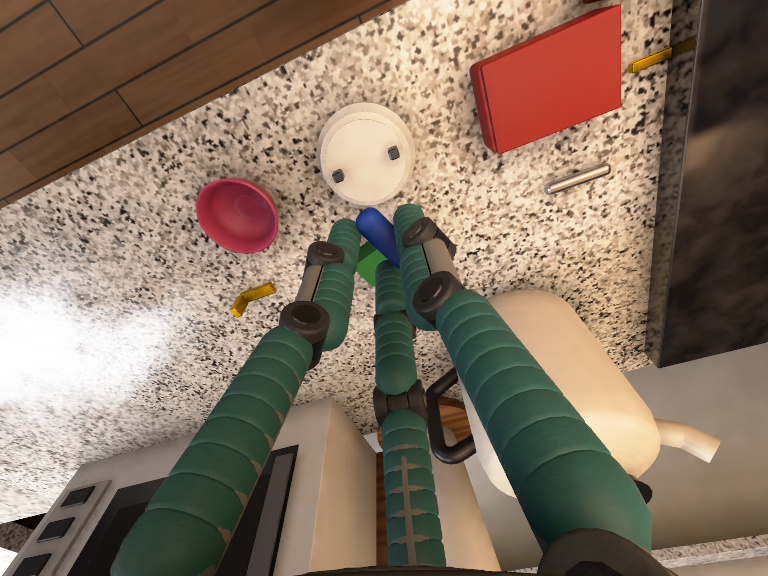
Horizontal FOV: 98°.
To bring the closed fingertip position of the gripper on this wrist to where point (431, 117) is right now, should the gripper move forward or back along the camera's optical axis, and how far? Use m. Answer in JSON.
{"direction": "forward", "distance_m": 0.177}

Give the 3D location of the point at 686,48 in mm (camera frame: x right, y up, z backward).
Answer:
(267, 211, -294)

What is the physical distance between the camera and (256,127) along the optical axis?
1.134 ft

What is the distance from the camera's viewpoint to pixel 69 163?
4.004ft

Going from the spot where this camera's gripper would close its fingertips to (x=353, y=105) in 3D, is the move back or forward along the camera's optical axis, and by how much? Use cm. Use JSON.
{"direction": "forward", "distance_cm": 15.9}

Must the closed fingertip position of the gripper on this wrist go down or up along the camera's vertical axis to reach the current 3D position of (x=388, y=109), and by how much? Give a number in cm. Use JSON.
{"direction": "up", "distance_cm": 15.7}

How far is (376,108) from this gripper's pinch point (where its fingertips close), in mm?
225

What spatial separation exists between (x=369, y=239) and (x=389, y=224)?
0.48 inches

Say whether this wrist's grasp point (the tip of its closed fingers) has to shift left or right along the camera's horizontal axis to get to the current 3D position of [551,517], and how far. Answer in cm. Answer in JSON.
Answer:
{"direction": "right", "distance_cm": 2.3}

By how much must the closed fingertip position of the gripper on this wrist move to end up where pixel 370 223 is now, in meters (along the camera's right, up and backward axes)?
(-0.005, 0.013, 0.009)

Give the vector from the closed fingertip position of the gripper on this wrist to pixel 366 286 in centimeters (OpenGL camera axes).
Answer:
(-2.3, -1.6, -29.7)

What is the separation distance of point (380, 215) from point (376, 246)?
15mm

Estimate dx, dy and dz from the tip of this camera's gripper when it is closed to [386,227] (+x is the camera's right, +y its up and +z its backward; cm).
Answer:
(0.2, 1.1, 0.6)

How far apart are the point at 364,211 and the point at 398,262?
30mm

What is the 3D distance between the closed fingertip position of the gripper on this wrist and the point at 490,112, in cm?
22.1

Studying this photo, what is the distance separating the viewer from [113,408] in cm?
60.9

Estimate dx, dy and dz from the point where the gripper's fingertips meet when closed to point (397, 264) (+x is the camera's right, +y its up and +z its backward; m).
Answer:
(0.008, -0.006, -0.004)

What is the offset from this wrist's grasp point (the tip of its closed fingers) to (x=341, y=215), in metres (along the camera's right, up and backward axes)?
(-0.050, 0.070, -0.237)

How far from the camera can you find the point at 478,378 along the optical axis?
6.6cm

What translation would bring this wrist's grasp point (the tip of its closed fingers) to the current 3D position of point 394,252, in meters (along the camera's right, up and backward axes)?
(0.006, 0.000, 0.001)
